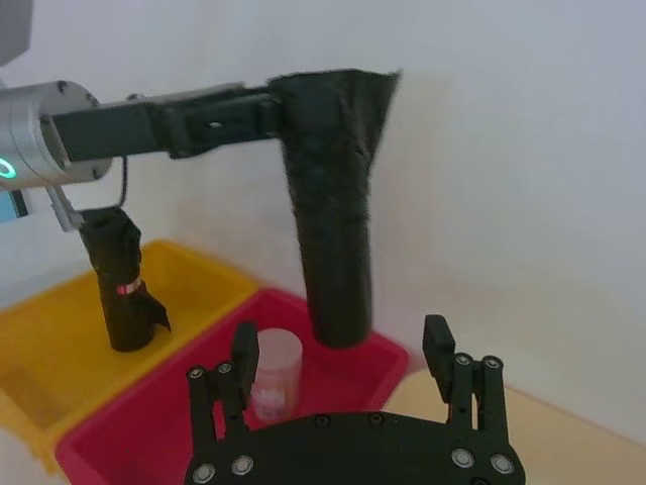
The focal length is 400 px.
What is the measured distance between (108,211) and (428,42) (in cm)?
32.4

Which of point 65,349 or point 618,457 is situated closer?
point 618,457

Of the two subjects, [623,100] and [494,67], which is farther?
[494,67]

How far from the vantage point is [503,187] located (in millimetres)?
286

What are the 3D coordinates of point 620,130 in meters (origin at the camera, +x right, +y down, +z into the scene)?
(0.178, -0.067, 0.237)

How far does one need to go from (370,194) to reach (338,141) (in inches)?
6.82

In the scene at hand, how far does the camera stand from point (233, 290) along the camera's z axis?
46.9 cm

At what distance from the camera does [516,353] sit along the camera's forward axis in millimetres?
332

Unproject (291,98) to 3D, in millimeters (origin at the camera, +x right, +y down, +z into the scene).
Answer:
(-14, -62, 171)

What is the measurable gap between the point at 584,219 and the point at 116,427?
379 millimetres

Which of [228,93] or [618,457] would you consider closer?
[228,93]

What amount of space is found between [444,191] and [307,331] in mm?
212

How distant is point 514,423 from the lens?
0.335 m

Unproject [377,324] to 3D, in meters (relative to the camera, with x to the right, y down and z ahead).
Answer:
(0.053, 0.084, 0.406)

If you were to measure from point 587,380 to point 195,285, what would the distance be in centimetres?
42.5

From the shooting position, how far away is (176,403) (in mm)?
366

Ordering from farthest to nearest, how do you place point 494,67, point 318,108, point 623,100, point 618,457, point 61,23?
1. point 61,23
2. point 618,457
3. point 494,67
4. point 623,100
5. point 318,108

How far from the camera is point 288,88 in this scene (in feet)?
0.557

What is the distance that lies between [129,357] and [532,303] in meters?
0.406

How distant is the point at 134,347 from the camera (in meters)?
0.439

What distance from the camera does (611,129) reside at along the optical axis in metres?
0.239

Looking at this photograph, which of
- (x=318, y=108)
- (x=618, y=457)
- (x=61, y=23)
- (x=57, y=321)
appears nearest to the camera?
(x=318, y=108)

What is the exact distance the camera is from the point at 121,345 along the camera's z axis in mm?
434
